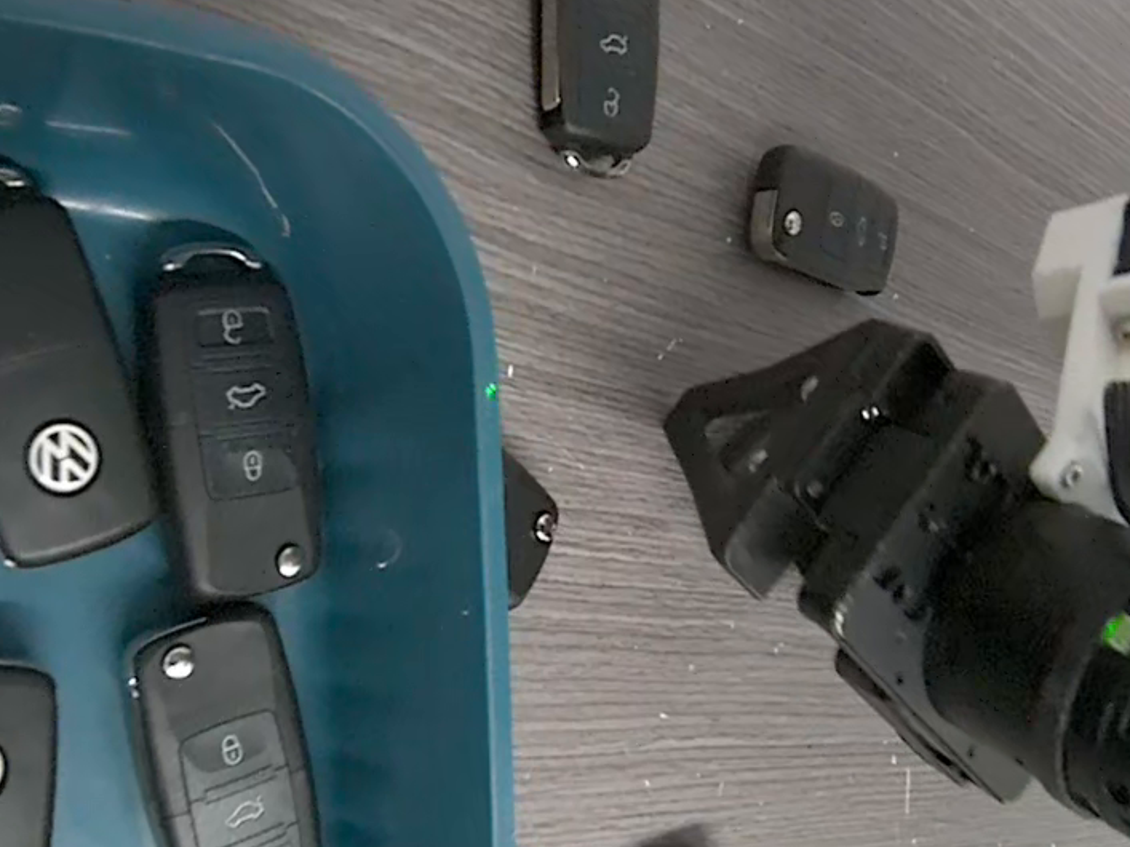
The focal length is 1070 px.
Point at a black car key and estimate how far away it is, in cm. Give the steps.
Pixel: (218, 697)
Endpoints: (154, 792), (305, 757)
Apparent span = √((305 - 154)² + (792 - 757)²) = 155 px
True span ≈ 3.1 cm
Depth = focal length × true span / apparent span = 1070 × 3.1 / 155 = 21.4 cm
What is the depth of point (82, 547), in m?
0.206
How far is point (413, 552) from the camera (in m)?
0.222
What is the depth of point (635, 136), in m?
0.292
